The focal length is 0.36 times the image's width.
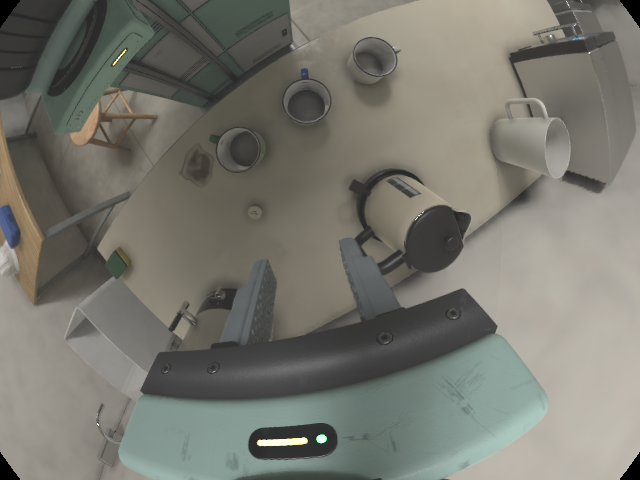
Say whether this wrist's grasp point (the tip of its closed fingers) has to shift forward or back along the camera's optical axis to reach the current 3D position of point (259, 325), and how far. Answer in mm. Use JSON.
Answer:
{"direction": "back", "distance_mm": 52}

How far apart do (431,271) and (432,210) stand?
0.108m

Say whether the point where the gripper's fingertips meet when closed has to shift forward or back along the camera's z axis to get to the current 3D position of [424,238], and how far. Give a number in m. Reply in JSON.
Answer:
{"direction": "forward", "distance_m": 0.174}

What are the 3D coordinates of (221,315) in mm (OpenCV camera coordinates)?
(-230, 176, 486)

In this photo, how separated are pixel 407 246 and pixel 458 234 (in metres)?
0.095

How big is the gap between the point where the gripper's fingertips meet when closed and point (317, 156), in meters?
0.381

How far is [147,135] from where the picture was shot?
1.062 meters

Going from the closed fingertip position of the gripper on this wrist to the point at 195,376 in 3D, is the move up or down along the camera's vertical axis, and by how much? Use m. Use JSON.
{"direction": "down", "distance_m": 0.027}

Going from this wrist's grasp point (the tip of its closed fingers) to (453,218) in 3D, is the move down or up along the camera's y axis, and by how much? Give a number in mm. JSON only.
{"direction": "up", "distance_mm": 48}

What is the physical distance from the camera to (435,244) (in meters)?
0.330

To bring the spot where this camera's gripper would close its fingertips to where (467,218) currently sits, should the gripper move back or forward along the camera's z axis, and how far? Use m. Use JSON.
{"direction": "forward", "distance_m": 0.187}

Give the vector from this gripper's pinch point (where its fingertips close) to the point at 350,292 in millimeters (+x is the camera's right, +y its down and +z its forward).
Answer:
(94, 131, 477)

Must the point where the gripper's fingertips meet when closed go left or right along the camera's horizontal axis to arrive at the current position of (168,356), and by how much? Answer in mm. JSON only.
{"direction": "left", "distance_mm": 45}

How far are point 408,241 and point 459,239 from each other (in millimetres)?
98

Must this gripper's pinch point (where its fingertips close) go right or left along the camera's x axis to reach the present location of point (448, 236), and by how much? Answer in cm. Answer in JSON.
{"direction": "right", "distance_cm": 21.1}

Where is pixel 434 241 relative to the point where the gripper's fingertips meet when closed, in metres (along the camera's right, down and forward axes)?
(0.186, -0.012, 0.177)

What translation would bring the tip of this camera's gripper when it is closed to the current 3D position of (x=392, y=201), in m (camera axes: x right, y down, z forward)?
(0.139, -0.083, 0.245)

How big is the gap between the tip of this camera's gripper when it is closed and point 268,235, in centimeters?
40.9

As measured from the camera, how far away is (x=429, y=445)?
2.7cm

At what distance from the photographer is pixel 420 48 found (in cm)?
37.9
